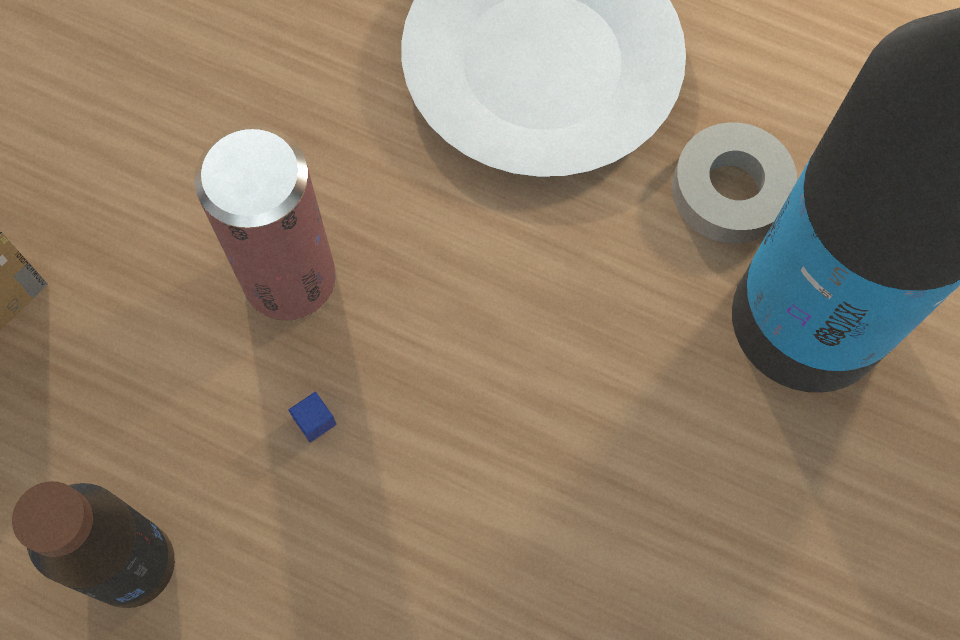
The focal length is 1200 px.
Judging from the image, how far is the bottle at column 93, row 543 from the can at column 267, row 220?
16.3 cm.
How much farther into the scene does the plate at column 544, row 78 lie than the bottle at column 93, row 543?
20.4 cm.
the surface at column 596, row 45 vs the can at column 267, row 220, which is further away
The surface at column 596, row 45.
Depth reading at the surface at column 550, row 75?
72.6 cm.
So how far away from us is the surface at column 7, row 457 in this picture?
64.6 cm.
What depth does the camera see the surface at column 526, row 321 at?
67.5 cm.
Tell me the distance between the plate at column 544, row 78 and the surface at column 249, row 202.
24.4 cm.
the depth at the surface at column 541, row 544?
63.3 cm.
